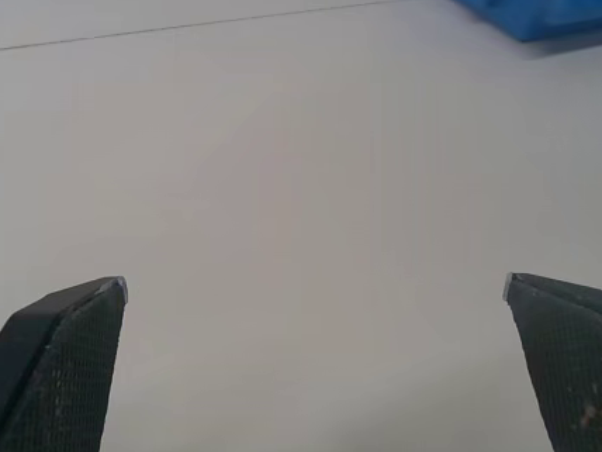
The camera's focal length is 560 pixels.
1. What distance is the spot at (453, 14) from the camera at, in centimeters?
36.7 cm.
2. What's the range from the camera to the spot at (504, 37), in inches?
That's 13.8 in.
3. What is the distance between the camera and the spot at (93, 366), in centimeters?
8.3 cm, roughly.
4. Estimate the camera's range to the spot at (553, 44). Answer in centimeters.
Around 35.1 cm.
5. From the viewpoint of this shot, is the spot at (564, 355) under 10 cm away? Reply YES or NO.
YES.
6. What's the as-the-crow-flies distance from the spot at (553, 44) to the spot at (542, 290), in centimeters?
Around 30.9 cm, point to point.
